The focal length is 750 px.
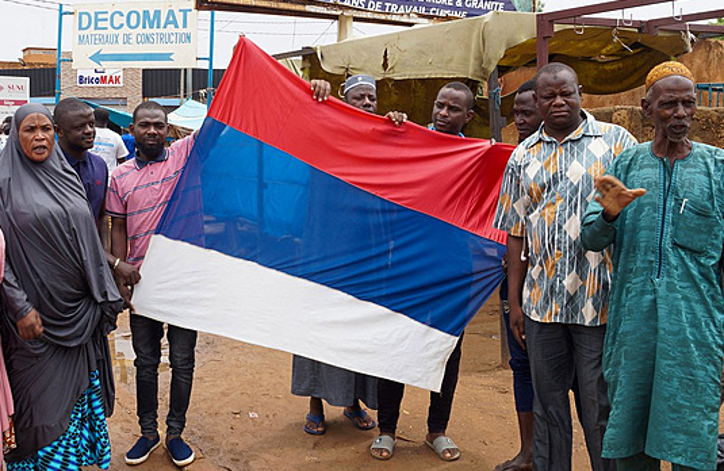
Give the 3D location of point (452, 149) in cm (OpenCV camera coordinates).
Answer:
(49, -47, 411)

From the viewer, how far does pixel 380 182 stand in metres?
4.08

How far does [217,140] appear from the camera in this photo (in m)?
4.05

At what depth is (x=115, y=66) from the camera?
1651 centimetres

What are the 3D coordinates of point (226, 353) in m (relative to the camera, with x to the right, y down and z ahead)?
(-1.17, 1.03, 6.46)

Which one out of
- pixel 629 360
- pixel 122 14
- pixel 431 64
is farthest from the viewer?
pixel 122 14

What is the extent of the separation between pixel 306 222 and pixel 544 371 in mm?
1484

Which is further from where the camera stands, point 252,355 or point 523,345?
point 252,355

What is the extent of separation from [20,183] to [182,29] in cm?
1336

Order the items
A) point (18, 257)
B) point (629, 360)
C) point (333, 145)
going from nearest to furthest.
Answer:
point (629, 360) < point (18, 257) < point (333, 145)

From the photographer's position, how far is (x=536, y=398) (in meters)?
3.41

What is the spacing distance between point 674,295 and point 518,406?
4.44 feet

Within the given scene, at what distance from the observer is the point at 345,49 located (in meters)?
7.13

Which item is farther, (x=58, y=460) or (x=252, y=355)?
(x=252, y=355)

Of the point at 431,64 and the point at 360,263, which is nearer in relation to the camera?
the point at 360,263

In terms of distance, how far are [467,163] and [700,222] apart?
1.58 meters

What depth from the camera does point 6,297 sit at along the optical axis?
3362 millimetres

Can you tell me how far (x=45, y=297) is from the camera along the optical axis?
346cm

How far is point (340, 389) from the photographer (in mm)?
4511

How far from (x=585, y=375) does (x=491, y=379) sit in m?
2.46

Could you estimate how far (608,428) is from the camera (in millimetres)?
2900

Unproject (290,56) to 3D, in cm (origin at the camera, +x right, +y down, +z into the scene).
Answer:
(-89, -223, 935)

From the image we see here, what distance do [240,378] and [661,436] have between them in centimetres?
364
